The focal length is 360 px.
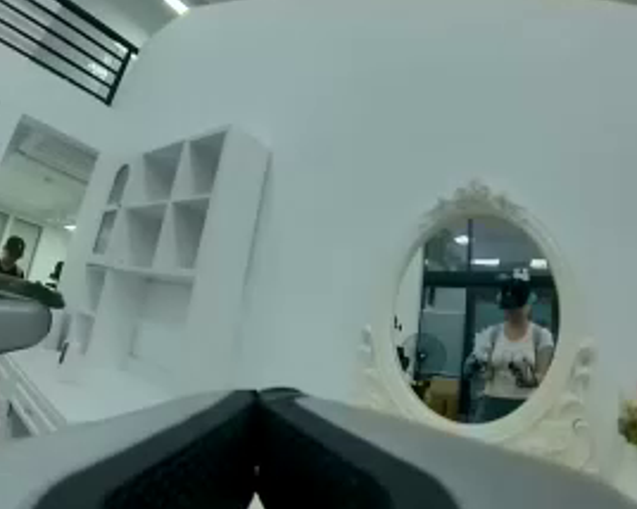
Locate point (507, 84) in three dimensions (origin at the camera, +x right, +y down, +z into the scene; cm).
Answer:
(63.7, -53.7, 105.4)

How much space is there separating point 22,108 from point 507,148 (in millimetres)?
3309

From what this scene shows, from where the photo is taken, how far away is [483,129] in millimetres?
1073

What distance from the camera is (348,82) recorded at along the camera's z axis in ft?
4.652

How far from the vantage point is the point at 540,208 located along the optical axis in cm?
93.2

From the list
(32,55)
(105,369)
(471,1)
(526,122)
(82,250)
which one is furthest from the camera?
(32,55)

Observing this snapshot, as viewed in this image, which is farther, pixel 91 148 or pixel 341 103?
pixel 91 148

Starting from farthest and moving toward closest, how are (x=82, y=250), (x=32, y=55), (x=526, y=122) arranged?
(x=32, y=55)
(x=82, y=250)
(x=526, y=122)

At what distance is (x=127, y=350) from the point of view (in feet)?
5.282

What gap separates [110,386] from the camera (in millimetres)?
1317

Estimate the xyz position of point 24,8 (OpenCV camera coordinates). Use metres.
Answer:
(-2.621, -2.212, 2.119)

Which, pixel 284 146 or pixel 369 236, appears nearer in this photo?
pixel 369 236

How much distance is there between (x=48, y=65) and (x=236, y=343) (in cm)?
297.5

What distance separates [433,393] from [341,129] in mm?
993

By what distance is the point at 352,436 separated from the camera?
8.6 centimetres

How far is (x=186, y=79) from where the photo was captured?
2206 mm

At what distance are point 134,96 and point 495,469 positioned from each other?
11.135 ft

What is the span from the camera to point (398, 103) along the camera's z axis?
4.152 feet

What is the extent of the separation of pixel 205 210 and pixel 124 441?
138.3 centimetres

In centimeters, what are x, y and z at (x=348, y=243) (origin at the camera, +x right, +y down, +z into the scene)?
(10.2, -3.6, 123.4)

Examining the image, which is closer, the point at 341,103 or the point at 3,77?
the point at 341,103

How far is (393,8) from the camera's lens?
1.396 metres

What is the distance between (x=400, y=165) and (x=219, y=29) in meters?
1.893
